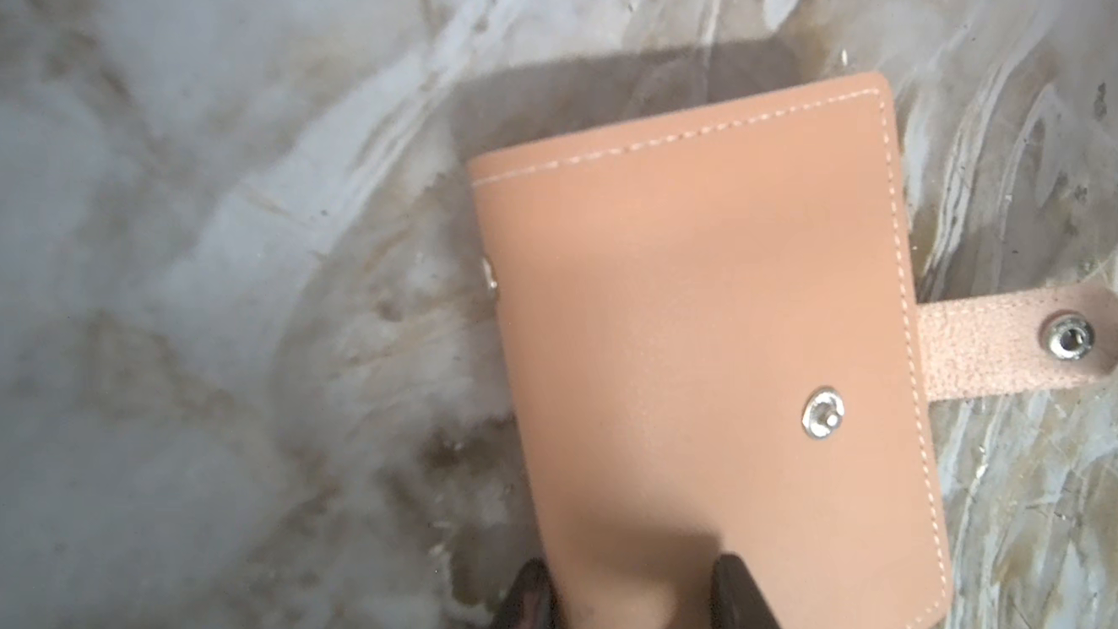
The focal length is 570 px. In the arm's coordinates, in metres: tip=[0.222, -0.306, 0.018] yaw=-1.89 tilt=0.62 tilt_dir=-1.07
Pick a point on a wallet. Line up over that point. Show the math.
Wallet: pixel (728, 354)
Where the gripper would land: (632, 588)
Error right in the picture ≈ 0.012 m
Error up in the picture ≈ 0.038 m
Picture right, in the arm's axes = (cos(yaw), sin(yaw)) = (cos(-1.89), sin(-1.89)) = (-0.314, -0.949)
Picture up, in the arm's axes = (-sin(yaw), cos(yaw)) = (0.949, -0.314)
Move = error right · picture right + error up · picture up = 0.012 · (-0.314, -0.949) + 0.038 · (0.949, -0.314) = (0.032, -0.023) m
Target = tip + move = (0.222, -0.306) + (0.032, -0.023) = (0.254, -0.329) m
Length of the move = √(0.032² + (-0.023)²) = 0.039 m
Already lined up (within 0.02 m)? 0.039 ≥ 0.02, so no
